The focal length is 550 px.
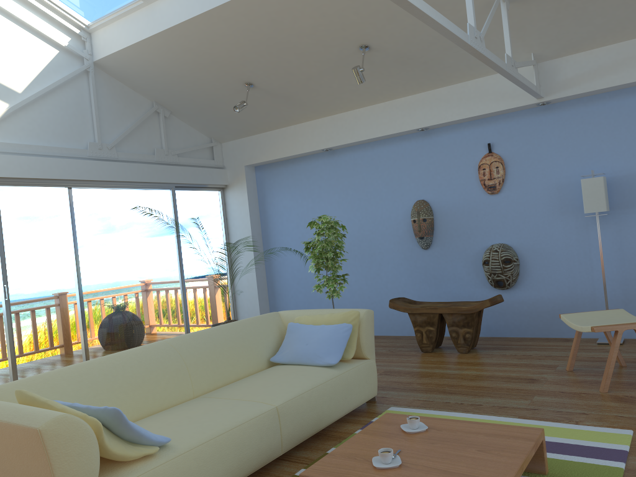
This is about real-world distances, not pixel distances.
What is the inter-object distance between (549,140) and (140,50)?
4.06 metres

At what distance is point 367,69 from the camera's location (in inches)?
211

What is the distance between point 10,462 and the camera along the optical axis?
2.04m

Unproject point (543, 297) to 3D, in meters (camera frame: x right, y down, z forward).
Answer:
(2.17, 0.57, 5.28)

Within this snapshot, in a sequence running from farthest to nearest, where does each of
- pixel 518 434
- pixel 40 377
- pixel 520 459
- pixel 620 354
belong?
pixel 620 354, pixel 40 377, pixel 518 434, pixel 520 459

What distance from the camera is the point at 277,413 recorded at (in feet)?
9.42

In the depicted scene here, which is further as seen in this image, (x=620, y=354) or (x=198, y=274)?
(x=198, y=274)

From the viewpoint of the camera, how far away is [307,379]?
325 cm

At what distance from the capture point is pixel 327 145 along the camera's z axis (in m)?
6.31

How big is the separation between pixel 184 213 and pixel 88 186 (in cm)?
134

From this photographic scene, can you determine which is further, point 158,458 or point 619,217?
point 619,217

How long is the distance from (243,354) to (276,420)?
848mm

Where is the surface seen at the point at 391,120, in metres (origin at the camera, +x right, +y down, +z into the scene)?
(0.78, -1.26, 5.85)

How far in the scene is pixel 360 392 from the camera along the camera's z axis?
354 centimetres

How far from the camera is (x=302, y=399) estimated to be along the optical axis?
3.05m

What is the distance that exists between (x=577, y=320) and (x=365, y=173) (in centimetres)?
301

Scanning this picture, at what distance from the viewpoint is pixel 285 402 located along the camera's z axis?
9.63ft

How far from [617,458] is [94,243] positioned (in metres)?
4.84

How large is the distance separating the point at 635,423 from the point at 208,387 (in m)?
2.41

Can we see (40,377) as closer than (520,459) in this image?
No

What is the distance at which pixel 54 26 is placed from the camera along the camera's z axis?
17.9 ft

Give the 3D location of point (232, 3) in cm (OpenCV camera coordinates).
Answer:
(-72, -199, 467)

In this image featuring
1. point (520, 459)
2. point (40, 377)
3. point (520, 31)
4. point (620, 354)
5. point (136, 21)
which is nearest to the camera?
point (520, 459)
